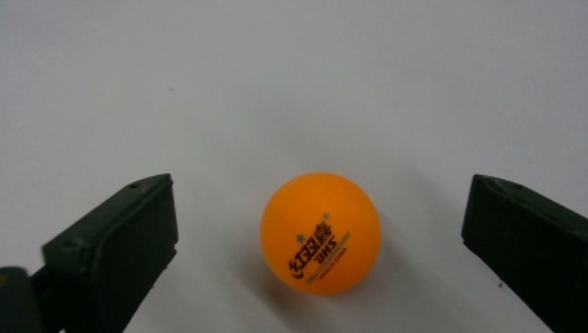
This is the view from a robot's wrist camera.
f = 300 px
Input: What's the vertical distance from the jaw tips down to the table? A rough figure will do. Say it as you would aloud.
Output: sixteen millimetres
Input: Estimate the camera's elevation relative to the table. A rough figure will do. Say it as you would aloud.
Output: one hundred nineteen millimetres
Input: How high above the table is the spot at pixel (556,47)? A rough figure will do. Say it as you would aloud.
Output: zero millimetres
